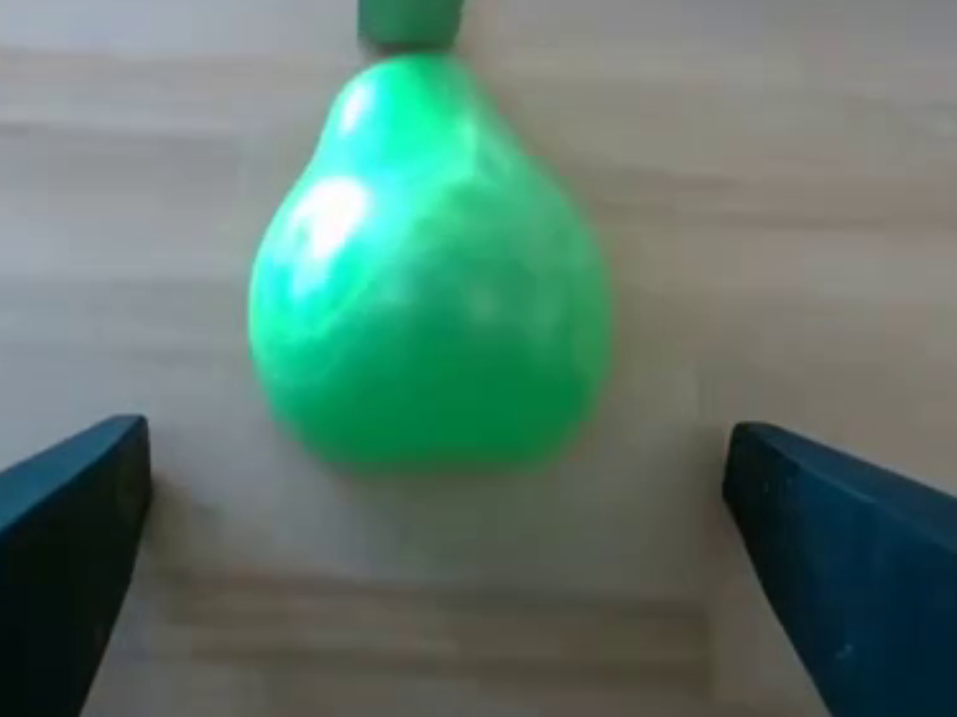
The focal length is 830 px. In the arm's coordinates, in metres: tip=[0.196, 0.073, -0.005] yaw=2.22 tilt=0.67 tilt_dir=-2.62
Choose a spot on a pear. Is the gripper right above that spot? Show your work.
Pear: at (430, 302)
Going straight down, the gripper lands at: (436, 459)
Gap right in the image: about -0.005 m
Gap up in the image: about 0.014 m
Image right, in the arm's axes = (cos(yaw), sin(yaw)) = (cos(2.22), sin(2.22)) = (-0.605, 0.797)
Image up, in the arm's axes = (-sin(yaw), cos(yaw)) = (-0.797, -0.605)
Move = gap right * image right + gap up * image up = -0.005 * (-0.605, 0.797) + 0.014 * (-0.797, -0.605) = (-0.008, -0.012) m
New position = tip + move = (0.196, 0.073) + (-0.008, -0.012) = (0.188, 0.061) m
Distance to move = sqrt((-0.008)^2 + (-0.012)^2) = 0.014 m
Lined up (within 0.02 m)? 0.014 < 0.02, so yes
